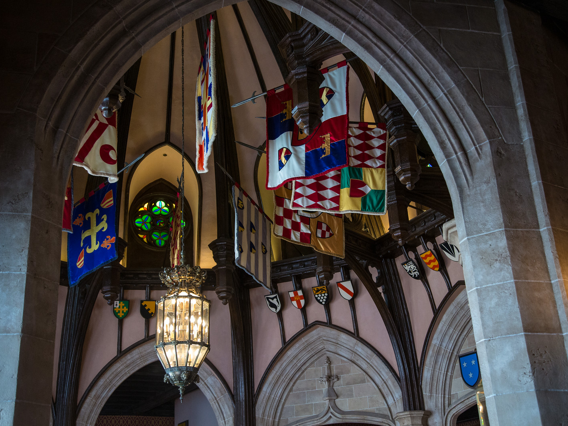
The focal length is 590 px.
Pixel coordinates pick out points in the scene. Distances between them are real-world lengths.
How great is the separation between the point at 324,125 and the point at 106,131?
6.98 ft

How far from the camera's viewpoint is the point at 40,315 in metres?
2.98

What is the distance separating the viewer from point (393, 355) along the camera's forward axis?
9.49 m

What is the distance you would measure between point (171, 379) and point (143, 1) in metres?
4.34

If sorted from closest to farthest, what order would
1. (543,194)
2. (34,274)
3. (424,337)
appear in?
1. (34,274)
2. (543,194)
3. (424,337)

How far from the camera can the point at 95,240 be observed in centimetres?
759

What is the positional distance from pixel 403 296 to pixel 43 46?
7.31 meters

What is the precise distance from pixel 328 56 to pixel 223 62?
514 centimetres

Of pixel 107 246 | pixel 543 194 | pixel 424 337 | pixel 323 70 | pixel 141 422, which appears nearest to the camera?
pixel 543 194

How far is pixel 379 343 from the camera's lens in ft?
31.8

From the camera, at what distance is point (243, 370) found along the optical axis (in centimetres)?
1006

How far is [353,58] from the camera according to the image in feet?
19.9

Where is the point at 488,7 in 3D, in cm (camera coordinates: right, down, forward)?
(146, -147, 421)

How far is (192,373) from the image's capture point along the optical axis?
656 cm

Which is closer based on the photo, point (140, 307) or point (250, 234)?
point (250, 234)

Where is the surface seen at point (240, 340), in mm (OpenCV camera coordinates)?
(-752, 2208, 10134)

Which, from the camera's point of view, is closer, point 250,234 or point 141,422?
point 250,234

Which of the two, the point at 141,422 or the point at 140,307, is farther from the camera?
the point at 141,422

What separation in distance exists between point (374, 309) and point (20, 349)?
7625mm

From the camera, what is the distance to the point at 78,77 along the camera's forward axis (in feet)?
11.3

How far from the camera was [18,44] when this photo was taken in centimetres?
338

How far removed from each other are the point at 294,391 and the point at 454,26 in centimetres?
762

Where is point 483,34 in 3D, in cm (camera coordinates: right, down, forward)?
(139, -124, 411)
